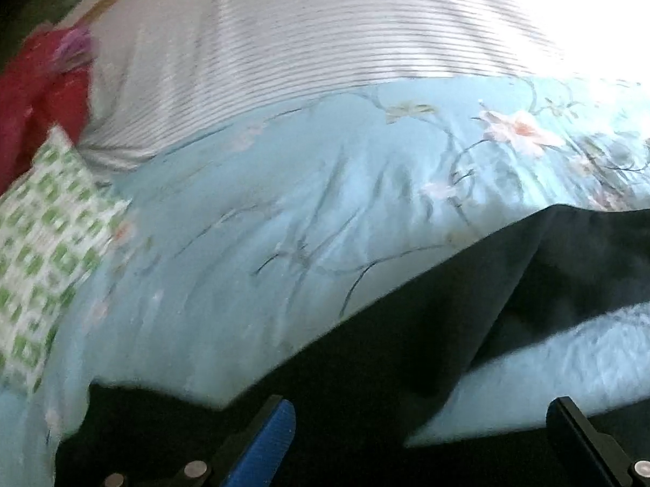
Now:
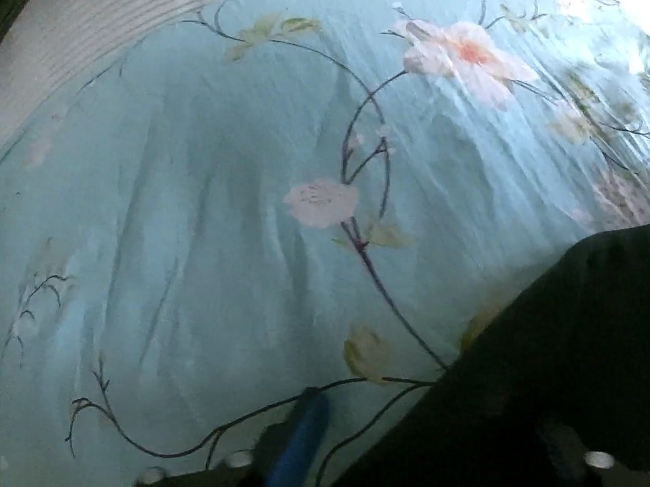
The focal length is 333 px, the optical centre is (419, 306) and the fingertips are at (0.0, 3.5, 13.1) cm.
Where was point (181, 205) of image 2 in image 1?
[364, 182]
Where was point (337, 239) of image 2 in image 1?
[446, 202]
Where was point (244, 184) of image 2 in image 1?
[401, 179]
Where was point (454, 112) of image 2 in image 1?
[508, 160]
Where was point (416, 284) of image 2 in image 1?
[481, 218]
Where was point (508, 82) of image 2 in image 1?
[543, 146]
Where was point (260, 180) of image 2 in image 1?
[410, 179]
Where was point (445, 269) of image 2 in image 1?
[494, 215]
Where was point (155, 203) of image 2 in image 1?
[348, 179]
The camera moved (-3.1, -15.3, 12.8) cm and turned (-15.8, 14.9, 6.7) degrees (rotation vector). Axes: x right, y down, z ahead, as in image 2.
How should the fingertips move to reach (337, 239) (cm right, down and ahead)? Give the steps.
In image 1: (446, 202)
Lens distortion: small
Corrected for the turn = (446, 202) rotated by (15.8, -14.9, -6.7) degrees = (335, 87)
Disparity in y = 87 − 239 = -152 px
Pixels from centre = 87 − 306 = -219 px
Depth = (focal length × move down − pixels from centre × move ahead) ÷ disparity = (333 × (-15.3) − (-219) × 12.8) ÷ (-152) = (-5094.9 − (-2803.2)) ÷ (-152) = -2291.7 ÷ (-152) = 15.1 cm
Right of the camera ≈ -3.9 cm
Down from the camera ≈ -3.2 cm
Offset = (right, down, depth) − fingertips = (-3.9, -3.2, 15.1) − (0.0, 3.5, 13.1) = (-3.9, -6.7, 2.0) cm
Between the fingers? no
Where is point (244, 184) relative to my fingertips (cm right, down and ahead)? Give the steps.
In image 1: (401, 179)
Lens distortion: noticeable, but triangulation still works here
Corrected for the turn = (401, 179) rotated by (15.8, -14.9, -6.7) degrees = (274, 55)
Disparity in y = 55 − 184 = -129 px
Pixels from centre = 55 − 306 = -251 px
Depth = (focal length × move down − pixels from centre × move ahead) ÷ disparity = (333 × (-15.3) − (-251) × 12.8) ÷ (-129) = (-5094.9 − (-3212.8)) ÷ (-129) = -1882.1 ÷ (-129) = 14.6 cm
Right of the camera ≈ -9.0 cm
Down from the camera ≈ -6.3 cm
Offset = (right, down, depth) − fingertips = (-9.0, -6.3, 14.6) − (0.0, 3.5, 13.1) = (-9.0, -9.8, 1.5) cm
Between the fingers? no
